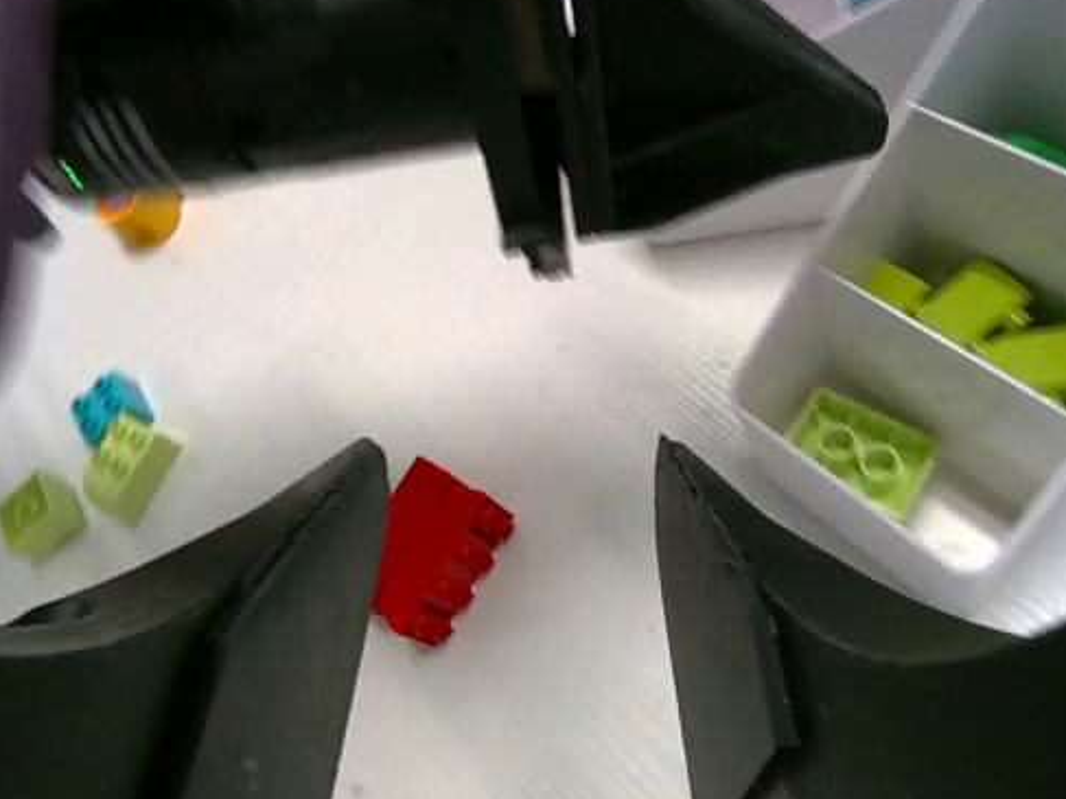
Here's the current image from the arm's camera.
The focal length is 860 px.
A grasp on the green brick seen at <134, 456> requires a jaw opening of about 0.04 m.
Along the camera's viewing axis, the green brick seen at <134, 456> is 0.43 m out.
